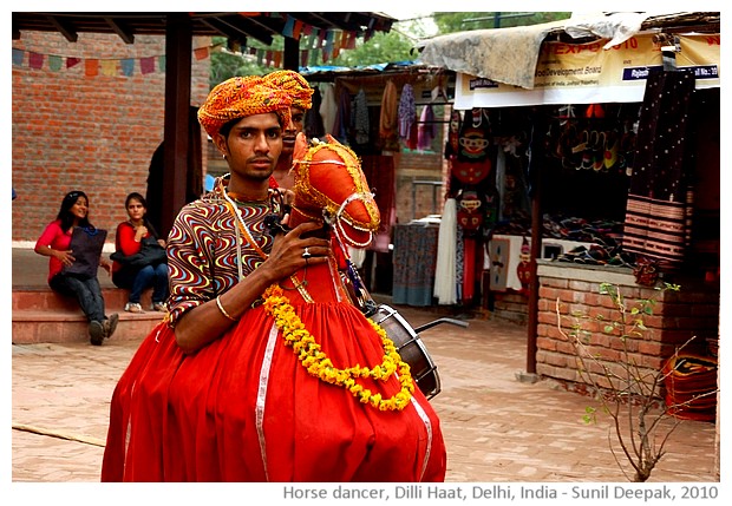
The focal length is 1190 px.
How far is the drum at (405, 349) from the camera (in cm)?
354.3
